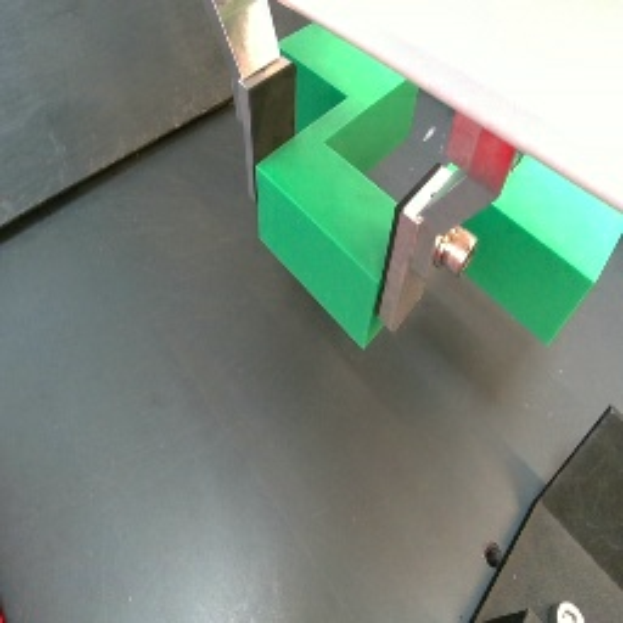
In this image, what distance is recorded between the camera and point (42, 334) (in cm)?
19.8

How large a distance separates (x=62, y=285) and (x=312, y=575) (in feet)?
0.581

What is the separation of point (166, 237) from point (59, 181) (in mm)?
74

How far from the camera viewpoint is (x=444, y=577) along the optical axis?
15.2 centimetres

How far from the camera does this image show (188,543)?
0.155 meters

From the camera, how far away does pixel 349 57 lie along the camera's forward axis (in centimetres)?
20.2

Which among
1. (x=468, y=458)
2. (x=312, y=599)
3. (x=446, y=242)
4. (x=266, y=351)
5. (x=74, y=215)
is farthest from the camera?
(x=74, y=215)

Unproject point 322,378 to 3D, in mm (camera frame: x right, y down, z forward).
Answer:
(9, 24, 191)

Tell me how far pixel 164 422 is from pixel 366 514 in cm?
9.7

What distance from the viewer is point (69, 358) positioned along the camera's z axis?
19.2 cm

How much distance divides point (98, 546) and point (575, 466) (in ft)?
0.638

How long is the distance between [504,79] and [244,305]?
16.3 cm

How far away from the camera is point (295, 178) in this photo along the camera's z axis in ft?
0.509

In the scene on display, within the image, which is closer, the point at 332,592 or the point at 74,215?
the point at 332,592

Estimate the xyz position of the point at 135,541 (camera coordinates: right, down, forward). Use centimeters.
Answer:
(-6.9, 7.0, 15.5)

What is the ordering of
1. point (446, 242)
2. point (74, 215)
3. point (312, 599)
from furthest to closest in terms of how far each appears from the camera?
point (74, 215), point (312, 599), point (446, 242)

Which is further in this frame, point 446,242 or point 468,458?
point 468,458

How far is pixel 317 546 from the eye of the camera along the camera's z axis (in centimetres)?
15.6

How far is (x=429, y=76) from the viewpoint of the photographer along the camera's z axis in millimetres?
72

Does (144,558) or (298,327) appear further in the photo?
(298,327)

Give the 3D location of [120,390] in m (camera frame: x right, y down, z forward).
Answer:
(-0.089, 0.028, 0.185)

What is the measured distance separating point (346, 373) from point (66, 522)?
0.435 ft

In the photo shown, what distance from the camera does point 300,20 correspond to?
317 millimetres
